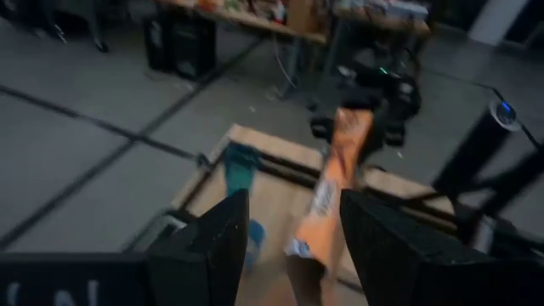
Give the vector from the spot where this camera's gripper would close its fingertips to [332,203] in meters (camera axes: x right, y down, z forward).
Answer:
(0.060, 0.038, 0.220)

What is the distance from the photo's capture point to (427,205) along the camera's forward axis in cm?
83.3

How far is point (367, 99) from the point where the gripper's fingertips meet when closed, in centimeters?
42.7

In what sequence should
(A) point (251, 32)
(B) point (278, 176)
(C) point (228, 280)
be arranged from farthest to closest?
1. (A) point (251, 32)
2. (B) point (278, 176)
3. (C) point (228, 280)

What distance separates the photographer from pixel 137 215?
1.606 m

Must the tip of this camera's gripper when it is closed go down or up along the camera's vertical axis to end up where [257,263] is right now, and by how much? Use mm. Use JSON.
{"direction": "down", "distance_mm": 224}

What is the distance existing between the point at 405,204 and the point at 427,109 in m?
3.118

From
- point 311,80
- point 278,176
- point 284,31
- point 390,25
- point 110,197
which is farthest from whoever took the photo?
point 311,80

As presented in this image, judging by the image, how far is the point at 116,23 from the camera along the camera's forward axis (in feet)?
11.899

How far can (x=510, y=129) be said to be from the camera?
1.112m

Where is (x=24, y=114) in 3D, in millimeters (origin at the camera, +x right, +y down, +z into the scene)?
(-1919, -319, 2093)

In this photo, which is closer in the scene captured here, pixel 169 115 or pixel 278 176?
pixel 278 176

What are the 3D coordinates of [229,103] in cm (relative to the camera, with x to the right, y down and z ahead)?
(-44.8, -52.5, 274.9)

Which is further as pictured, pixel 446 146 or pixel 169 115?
pixel 446 146

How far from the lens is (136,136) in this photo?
83.91 inches

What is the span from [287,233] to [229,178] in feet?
0.665

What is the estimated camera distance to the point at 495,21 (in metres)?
4.981

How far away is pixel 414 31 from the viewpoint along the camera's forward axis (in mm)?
2248

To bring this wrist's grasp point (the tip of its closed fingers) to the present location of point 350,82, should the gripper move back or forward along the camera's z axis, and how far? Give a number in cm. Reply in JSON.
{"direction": "forward", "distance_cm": 42.9}

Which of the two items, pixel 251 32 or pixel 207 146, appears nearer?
pixel 207 146

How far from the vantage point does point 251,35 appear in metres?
4.402

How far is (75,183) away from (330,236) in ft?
6.285

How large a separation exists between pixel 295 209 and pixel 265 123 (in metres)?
1.880

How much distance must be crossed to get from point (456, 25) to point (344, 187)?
643.9 centimetres

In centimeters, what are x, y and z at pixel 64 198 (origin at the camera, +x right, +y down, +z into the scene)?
(-123.9, 25.2, 160.8)

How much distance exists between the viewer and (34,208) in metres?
1.522

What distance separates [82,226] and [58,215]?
0.166 metres
